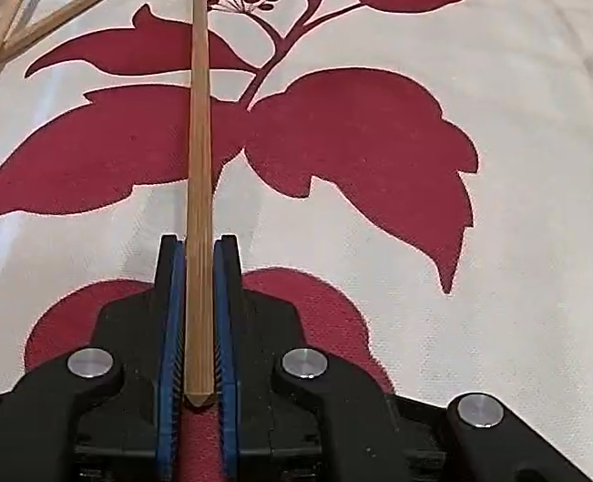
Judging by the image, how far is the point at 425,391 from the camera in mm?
120

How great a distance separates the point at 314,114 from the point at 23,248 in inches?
3.90

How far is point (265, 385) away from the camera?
8.0 centimetres

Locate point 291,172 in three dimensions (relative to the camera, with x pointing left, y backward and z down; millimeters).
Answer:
(2, -162, -20)

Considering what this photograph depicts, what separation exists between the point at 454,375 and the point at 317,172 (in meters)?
0.072

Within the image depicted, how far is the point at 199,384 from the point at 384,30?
164mm

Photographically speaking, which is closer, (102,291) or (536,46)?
(102,291)

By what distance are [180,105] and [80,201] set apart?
0.051m

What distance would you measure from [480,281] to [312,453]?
83 mm

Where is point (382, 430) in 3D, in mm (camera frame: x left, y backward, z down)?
(-11, -69, 25)

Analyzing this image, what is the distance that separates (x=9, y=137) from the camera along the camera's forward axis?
16.8 centimetres

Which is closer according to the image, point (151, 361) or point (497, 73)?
point (151, 361)

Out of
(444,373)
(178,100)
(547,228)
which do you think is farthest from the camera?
(178,100)

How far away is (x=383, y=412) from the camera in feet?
0.237

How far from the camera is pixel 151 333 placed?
88 mm

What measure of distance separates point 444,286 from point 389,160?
0.046 metres

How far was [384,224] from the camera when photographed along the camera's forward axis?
0.150 meters

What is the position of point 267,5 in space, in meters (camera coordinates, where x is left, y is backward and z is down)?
(0.011, -0.233, -0.103)

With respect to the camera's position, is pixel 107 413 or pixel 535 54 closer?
pixel 107 413

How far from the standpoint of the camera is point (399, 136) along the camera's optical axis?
6.80 inches

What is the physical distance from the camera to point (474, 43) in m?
0.211

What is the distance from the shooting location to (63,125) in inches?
6.78

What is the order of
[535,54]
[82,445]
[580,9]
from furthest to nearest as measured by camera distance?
[580,9], [535,54], [82,445]
